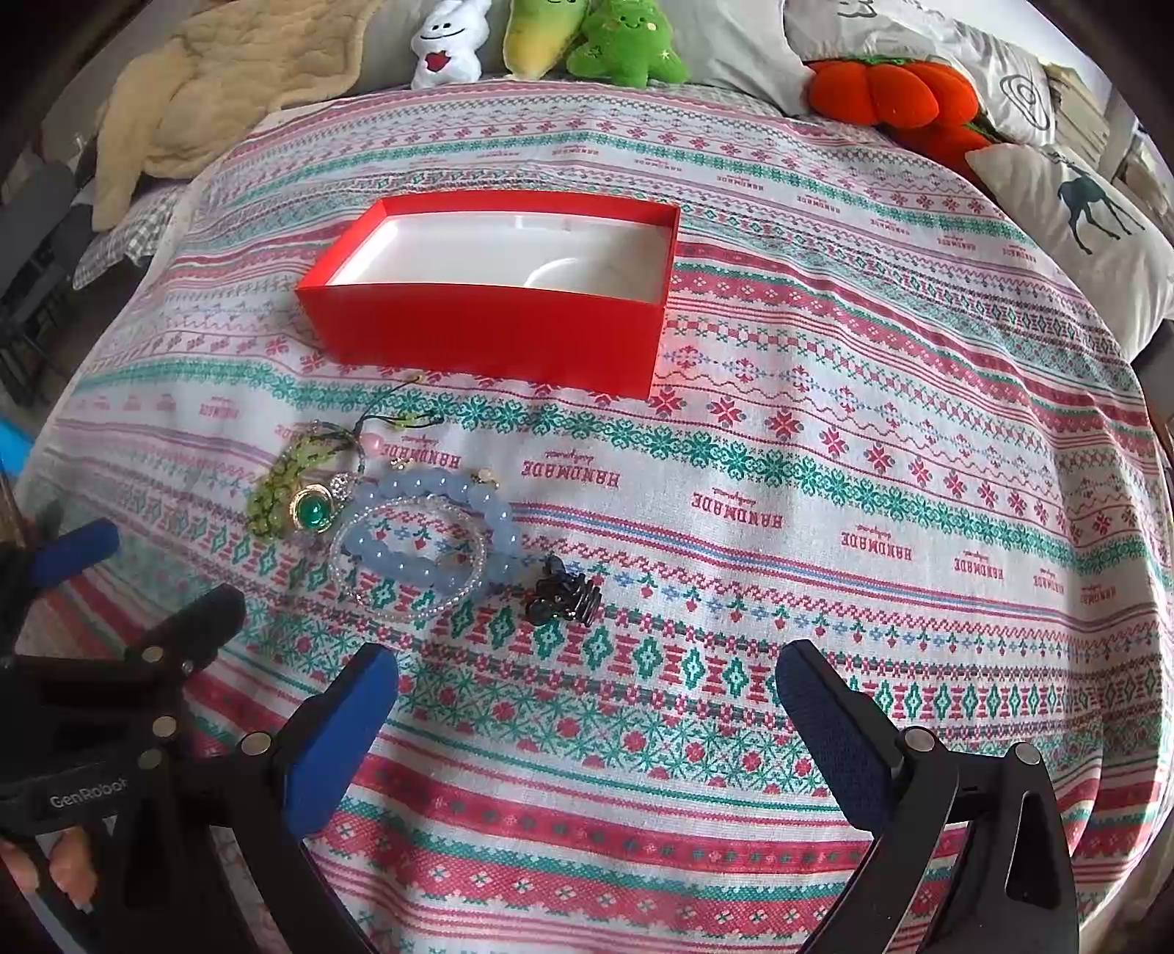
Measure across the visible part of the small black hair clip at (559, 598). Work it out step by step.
Physical size ≈ 2.3 cm
Edges: (535, 585), (594, 617)
Size in the image = √((594 - 535)² + (617 - 585)²) = 67 px
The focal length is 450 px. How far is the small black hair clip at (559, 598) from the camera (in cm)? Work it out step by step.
Distance from the camera = focal length · physical size / size in the image = 450 · 2.3 / 67 = 15.4 cm
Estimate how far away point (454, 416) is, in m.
0.196
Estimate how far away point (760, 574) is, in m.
0.169
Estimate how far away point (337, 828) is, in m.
0.115
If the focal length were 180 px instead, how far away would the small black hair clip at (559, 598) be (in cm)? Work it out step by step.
Distance from the camera = focal length · physical size / size in the image = 180 · 2.3 / 67 = 6.2 cm
